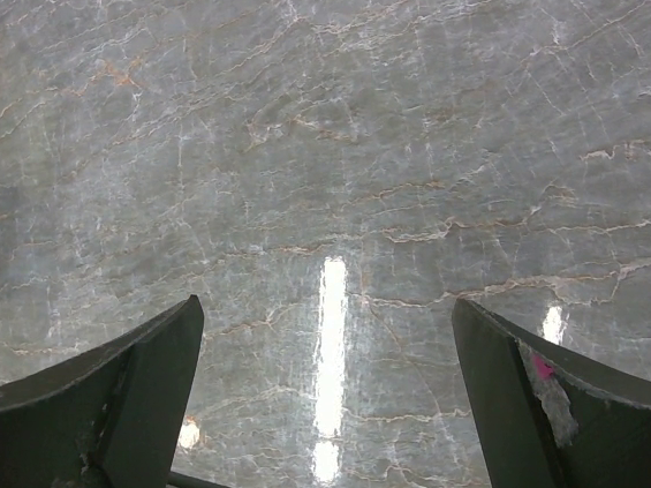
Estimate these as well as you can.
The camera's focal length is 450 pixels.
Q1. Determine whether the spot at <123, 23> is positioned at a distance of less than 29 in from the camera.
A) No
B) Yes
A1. B

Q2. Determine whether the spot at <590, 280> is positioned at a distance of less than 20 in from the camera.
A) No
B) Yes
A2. B

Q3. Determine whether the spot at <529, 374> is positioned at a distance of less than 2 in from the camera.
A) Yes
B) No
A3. B

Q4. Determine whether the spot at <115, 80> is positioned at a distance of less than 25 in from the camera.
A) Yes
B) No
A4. A

